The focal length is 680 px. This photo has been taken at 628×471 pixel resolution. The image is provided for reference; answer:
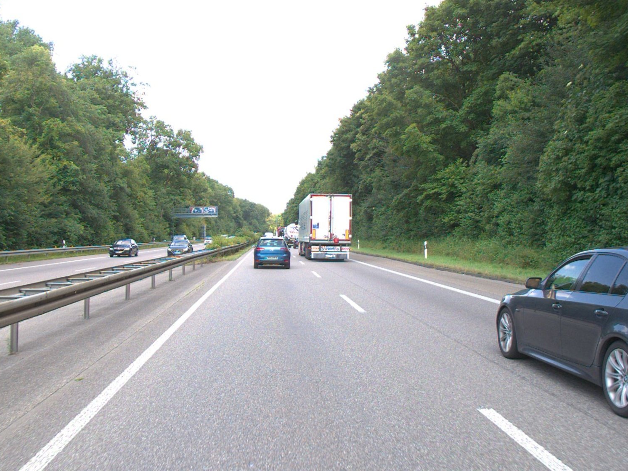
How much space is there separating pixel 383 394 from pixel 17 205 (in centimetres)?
4395

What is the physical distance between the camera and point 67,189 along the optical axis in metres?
58.7

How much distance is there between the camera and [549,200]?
94.7 feet

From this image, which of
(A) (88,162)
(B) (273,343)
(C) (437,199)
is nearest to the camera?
(B) (273,343)

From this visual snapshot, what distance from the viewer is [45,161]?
5669 cm

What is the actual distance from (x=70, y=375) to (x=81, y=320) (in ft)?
20.7

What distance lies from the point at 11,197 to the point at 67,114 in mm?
23241

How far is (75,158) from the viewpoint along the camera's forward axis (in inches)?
2523

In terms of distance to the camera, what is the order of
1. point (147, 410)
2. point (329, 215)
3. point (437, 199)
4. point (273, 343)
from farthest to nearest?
point (437, 199), point (329, 215), point (273, 343), point (147, 410)

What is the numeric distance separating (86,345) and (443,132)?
129 ft

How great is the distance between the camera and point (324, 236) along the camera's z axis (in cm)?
4104

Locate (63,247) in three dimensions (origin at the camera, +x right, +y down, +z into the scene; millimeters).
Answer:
(-22267, 1027, 59569)

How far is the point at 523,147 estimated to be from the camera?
99.7 ft

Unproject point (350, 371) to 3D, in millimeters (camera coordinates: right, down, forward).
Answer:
(412, 1470, 7713)

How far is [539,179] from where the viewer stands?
31.1m

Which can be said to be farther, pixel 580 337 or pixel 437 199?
pixel 437 199

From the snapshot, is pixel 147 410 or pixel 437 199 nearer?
pixel 147 410

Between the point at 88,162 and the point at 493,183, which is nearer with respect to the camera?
the point at 493,183

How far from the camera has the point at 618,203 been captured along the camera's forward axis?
23.2 m

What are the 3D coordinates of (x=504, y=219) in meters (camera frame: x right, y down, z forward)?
(9.65, -0.79, 34.79)

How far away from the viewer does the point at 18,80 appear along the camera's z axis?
6121 centimetres

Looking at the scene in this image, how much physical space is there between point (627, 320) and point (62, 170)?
58.0 m

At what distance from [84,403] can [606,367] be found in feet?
15.8
